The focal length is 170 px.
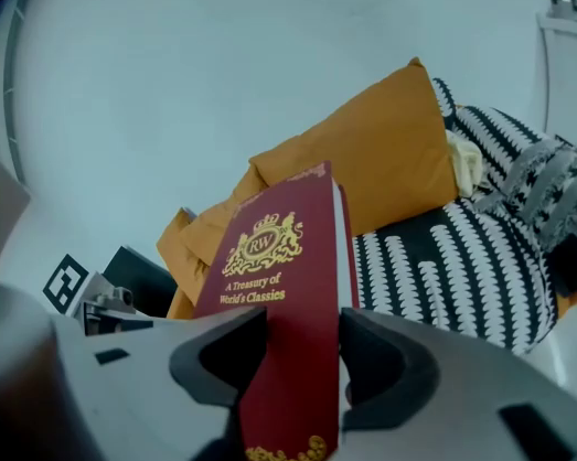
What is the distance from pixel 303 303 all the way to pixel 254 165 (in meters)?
0.453

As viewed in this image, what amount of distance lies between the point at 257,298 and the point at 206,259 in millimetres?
683

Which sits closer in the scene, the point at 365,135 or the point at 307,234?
the point at 307,234

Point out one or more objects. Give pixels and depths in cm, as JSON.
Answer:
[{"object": "book", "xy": [287, 325], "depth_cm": 10.0}]

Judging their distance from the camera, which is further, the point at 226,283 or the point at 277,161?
the point at 277,161

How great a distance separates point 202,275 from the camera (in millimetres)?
754

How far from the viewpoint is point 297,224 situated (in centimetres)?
12.8

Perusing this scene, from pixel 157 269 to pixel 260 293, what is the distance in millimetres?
1641

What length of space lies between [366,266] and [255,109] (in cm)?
57.5

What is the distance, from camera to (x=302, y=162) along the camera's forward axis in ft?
1.285

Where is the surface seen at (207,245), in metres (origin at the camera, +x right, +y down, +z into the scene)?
(-0.323, 0.060, 0.643)

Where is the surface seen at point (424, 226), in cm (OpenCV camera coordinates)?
(37.0, -0.9, 37.1)

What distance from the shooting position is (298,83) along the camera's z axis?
38.1cm

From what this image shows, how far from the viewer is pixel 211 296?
0.144 meters

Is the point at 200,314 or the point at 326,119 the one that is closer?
the point at 200,314

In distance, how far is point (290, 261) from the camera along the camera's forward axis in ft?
0.382

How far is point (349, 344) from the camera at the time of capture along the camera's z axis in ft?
0.247

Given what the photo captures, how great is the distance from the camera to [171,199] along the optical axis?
2.441 feet
